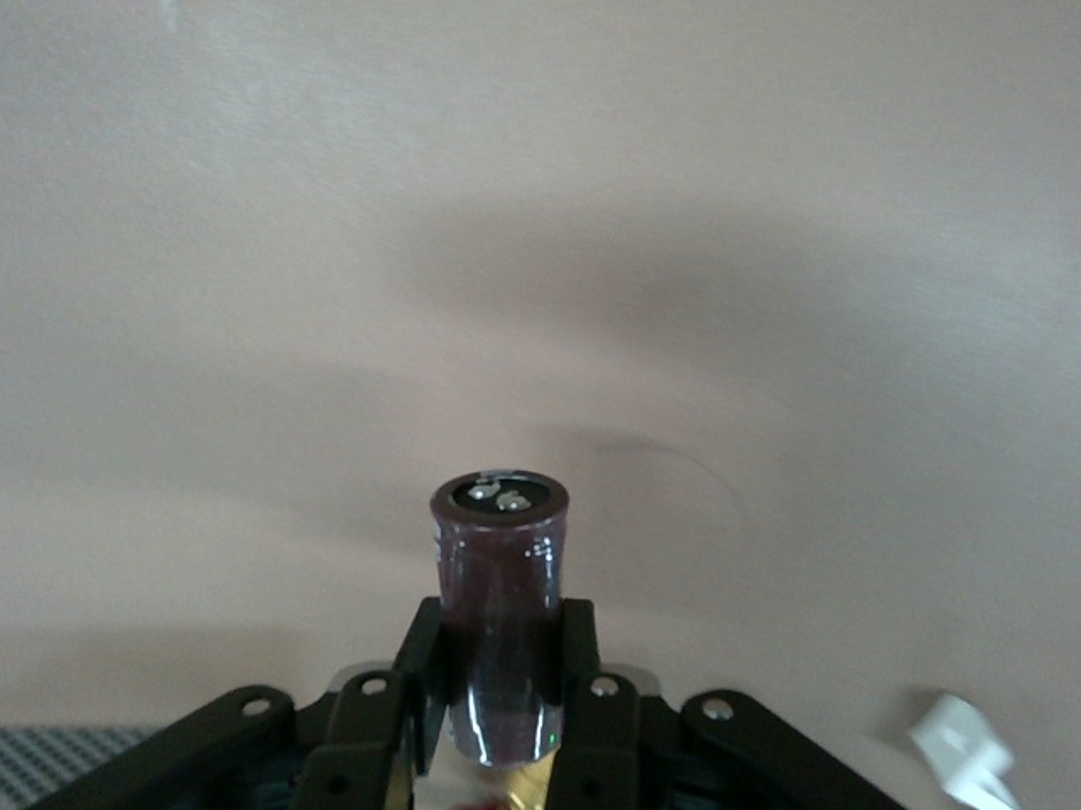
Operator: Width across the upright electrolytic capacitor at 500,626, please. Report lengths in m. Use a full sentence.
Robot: A grasp on the upright electrolytic capacitor at 500,626 requires a jaw opening of about 0.024 metres.
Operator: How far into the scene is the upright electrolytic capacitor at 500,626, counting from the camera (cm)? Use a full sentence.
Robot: From where the picture was taken, the upright electrolytic capacitor at 500,626 is about 13.5 centimetres away.
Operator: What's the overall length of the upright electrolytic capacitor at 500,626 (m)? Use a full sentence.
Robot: End to end, the upright electrolytic capacitor at 500,626 spans about 0.066 metres.
